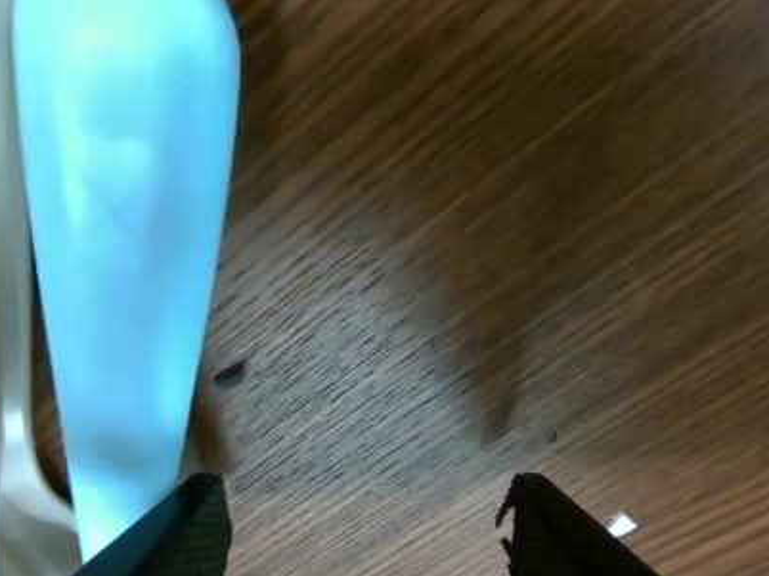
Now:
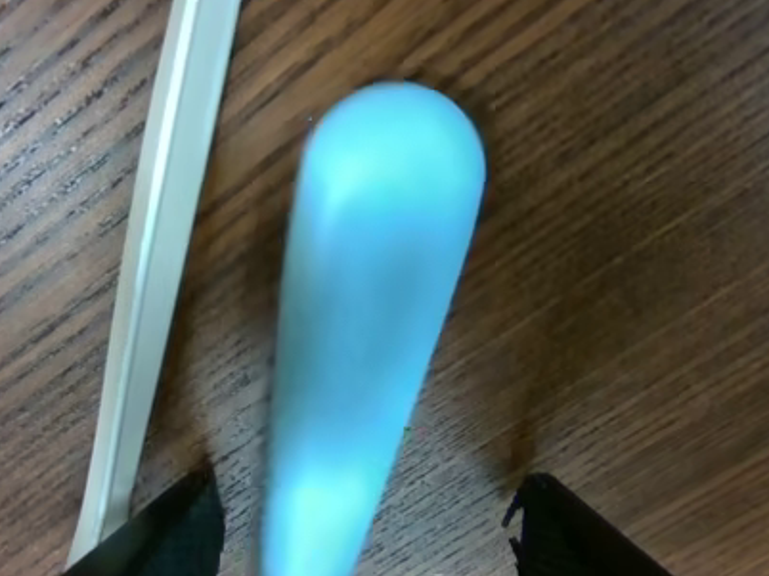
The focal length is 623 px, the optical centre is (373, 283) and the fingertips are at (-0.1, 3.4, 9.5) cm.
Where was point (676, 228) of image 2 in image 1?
[595, 106]
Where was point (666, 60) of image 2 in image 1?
out of view
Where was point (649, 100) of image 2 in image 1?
out of view
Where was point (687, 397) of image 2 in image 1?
[625, 294]
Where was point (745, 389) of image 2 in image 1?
[689, 282]
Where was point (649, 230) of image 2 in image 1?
[564, 110]
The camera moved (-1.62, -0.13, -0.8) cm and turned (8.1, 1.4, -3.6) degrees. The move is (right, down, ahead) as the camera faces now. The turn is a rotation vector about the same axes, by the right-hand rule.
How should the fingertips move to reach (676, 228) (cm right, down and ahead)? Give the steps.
In image 1: (595, 106)
Lens distortion: small
Corrected for the turn = (595, 106) rotated by (-8.1, -1.4, 3.6) degrees = (580, 212)
Disparity in x = 580 - 676 = -96 px
Pixels from centre = 580 - 373 = 207 px
Depth = (focal length * move right - pixels from centre * move ahead) / disparity = (623 * (-1.62) - 207 * (-0.8)) / (-96) = (-1009.26 - (-165.6)) / (-96) = -843.66 / (-96) = 8.8 cm
Right of the camera = (x - centre x) * depth / focal length = (676 - 373) * 8.8 / 623 = 4.3 cm
Down from the camera = (y - centre y) * depth / focal length = (228 - 283) * 8.8 / 623 = -0.8 cm
Offset = (right, down, depth) - fingertips = (4.3, -0.8, 8.8) - (-0.1, 3.4, 9.5) = (4.4, -4.2, -0.7) cm
If I closed now, would that point be between the fingertips? no
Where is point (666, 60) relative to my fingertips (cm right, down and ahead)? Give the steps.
In image 1: out of view, so can't triangulate
Estimated depth ~ 7.6 cm
Right of the camera = (x - centre x) * depth / focal length = (666 - 373) * 7.6 / 623 = 3.6 cm
Down from the camera = (y - centre y) * depth / focal length = (60 - 283) * 7.6 / 623 = -2.7 cm
Offset = (right, down, depth) - fingertips = (3.6, -2.7, 7.6) - (-0.1, 3.4, 9.5) = (3.7, -6.1, -1.9) cm
If I closed now, would that point be between the fingertips? no
